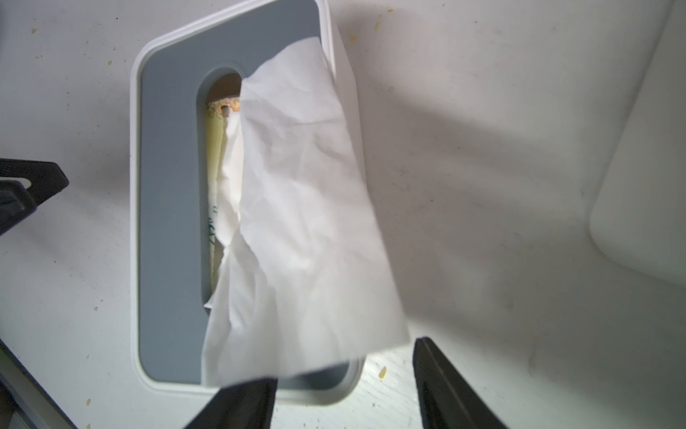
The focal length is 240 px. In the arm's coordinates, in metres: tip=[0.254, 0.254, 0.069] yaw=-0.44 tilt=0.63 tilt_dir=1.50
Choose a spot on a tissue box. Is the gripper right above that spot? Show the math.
Tissue box: pixel (167, 185)
Where the gripper would land: (369, 308)
Gap right in the image ≈ -0.099 m
Gap up in the image ≈ 0.067 m
Image right, in the arm's axes = (cos(yaw), sin(yaw)) = (cos(-0.44), sin(-0.44)) = (0.905, -0.426)
Image up, in the arm's axes = (-sin(yaw), cos(yaw)) = (0.426, 0.905)
Move = gap right · image right + gap up · image up = -0.099 · (0.905, -0.426) + 0.067 · (0.426, 0.905) = (-0.061, 0.103) m
Goal = tip + move = (0.254, 0.254) + (-0.061, 0.103) = (0.193, 0.357) m
Length of the move = √((-0.061)² + 0.103²) = 0.120 m
Lined up (within 0.02 m)? 0.120 ≥ 0.02, so no
